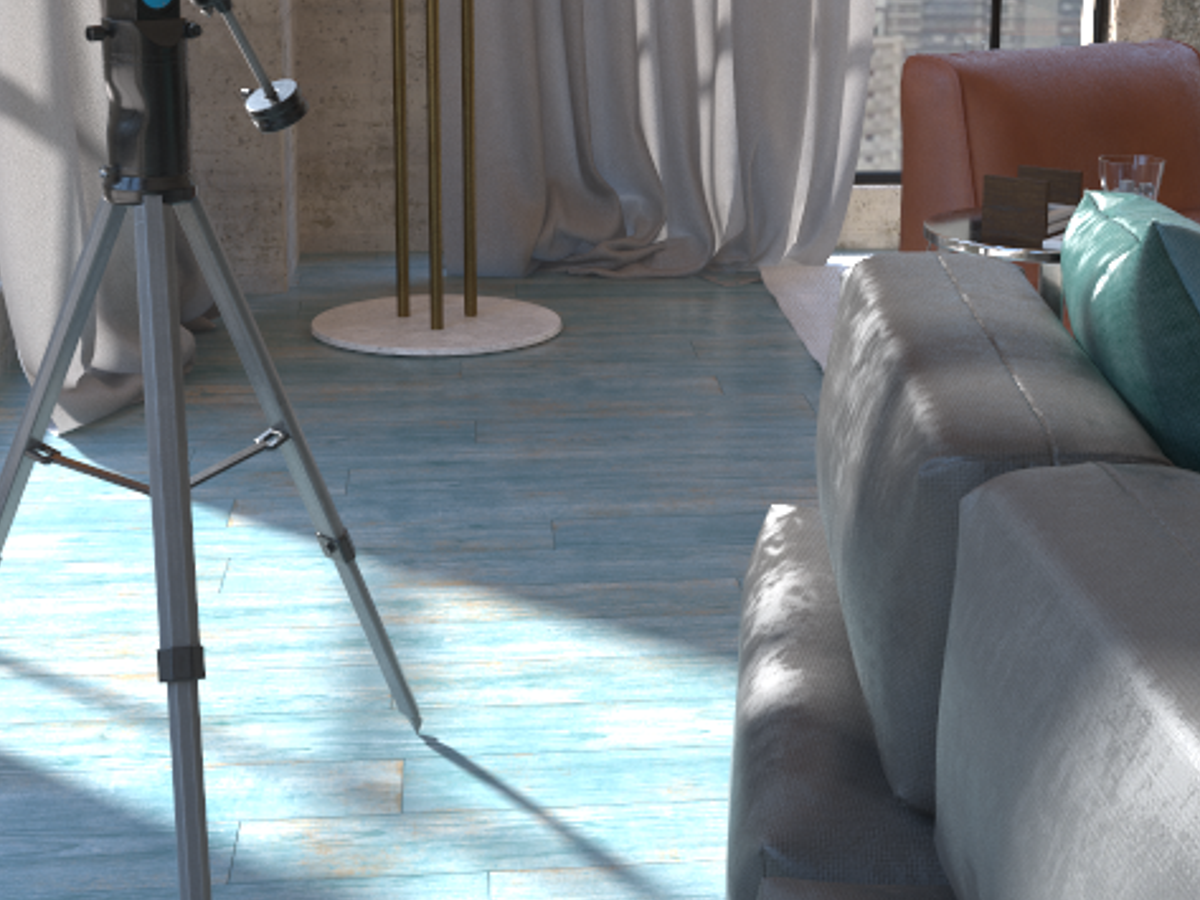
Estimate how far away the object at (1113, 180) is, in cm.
306.4
